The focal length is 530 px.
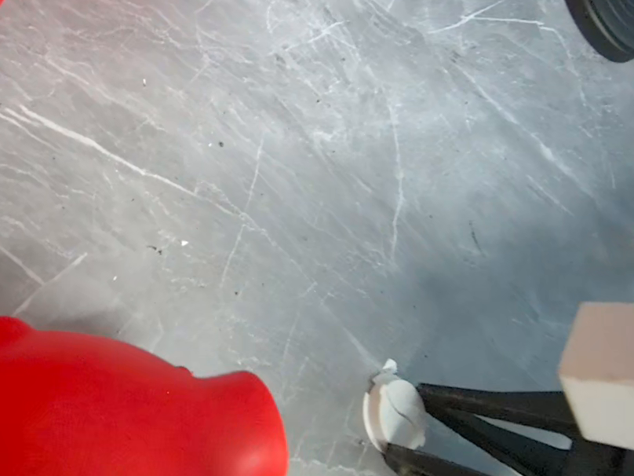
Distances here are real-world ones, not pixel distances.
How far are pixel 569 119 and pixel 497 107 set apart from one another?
0.282 feet

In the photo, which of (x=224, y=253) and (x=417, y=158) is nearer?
(x=224, y=253)

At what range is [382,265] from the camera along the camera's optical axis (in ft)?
1.011

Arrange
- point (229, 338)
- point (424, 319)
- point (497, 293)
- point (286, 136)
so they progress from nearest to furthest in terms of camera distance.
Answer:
1. point (229, 338)
2. point (286, 136)
3. point (424, 319)
4. point (497, 293)

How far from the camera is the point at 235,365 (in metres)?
0.234

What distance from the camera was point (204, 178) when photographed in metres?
0.238

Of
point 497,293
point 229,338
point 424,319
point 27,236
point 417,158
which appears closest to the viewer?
point 27,236

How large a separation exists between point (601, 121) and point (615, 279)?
0.118 metres

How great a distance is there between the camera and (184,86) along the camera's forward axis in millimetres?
238

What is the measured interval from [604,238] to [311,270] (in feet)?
0.906

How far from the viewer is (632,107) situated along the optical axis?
54.3 cm

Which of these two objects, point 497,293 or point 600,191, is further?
point 600,191

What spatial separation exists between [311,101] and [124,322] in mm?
154

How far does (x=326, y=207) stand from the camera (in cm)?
28.7

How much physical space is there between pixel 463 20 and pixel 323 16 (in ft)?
0.426

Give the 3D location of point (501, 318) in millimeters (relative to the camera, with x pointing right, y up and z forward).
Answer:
(100, -43, 369)

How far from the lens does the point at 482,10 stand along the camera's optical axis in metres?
0.423

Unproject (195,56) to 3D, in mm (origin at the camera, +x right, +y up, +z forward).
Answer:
(-57, 81, 246)

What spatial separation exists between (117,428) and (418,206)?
258 mm

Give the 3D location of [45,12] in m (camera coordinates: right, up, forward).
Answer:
(-0.110, 0.089, 0.195)

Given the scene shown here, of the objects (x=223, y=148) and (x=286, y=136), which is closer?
(x=223, y=148)

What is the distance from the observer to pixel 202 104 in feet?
0.798

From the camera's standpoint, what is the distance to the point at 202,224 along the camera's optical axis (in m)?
0.233
